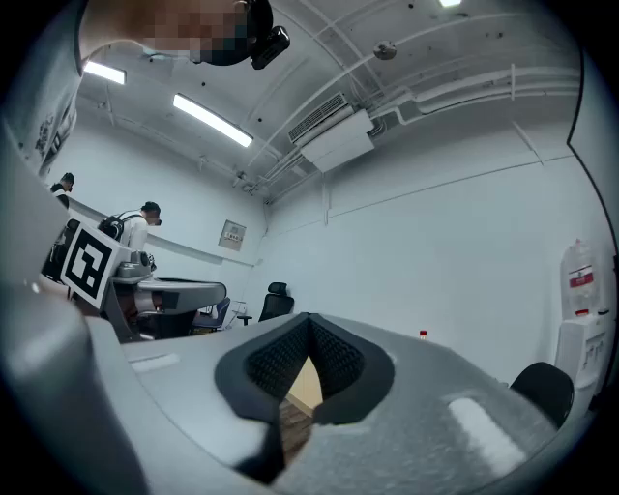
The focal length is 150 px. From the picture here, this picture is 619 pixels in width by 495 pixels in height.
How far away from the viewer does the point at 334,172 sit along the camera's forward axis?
2.135m

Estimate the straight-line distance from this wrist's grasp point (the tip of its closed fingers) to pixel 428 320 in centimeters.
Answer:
122.9

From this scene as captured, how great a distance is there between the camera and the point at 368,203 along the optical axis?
152.6 cm

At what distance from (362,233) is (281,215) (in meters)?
1.744

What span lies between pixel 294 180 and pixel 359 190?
142.1cm

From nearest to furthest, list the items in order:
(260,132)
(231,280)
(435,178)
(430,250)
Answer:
(430,250) < (435,178) < (260,132) < (231,280)

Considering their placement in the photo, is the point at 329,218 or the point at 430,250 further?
the point at 329,218

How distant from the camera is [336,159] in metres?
1.728

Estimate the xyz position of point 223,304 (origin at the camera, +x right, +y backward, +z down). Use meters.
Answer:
(-1.152, -1.700, 0.798)

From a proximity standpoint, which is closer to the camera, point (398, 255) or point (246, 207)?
point (398, 255)

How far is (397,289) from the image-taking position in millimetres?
1067

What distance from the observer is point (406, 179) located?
1.286m

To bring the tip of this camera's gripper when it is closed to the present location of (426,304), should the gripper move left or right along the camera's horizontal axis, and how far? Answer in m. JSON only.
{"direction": "right", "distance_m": 0.859}

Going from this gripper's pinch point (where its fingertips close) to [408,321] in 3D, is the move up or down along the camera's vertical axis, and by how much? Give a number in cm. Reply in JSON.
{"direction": "down", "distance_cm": 54.0}

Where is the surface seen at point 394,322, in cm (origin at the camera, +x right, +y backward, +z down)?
(65.9, -99.5, 62.5)

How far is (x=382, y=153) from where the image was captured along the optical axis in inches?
62.79

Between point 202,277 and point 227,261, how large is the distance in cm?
52.7

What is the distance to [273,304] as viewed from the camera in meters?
1.911

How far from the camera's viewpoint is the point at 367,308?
1.189 meters

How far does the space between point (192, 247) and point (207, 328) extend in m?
1.305

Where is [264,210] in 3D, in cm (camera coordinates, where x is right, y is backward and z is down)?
(-101.5, -308.4, -73.4)

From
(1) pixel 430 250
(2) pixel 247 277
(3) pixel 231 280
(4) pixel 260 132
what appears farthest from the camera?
(2) pixel 247 277

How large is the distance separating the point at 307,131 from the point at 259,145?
0.992m

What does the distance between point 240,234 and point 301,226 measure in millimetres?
1297

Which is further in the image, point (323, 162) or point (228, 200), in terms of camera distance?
point (228, 200)

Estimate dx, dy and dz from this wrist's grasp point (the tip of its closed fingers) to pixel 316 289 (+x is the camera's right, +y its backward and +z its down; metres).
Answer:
(0.072, -1.539, 0.474)

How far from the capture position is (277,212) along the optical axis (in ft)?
9.643
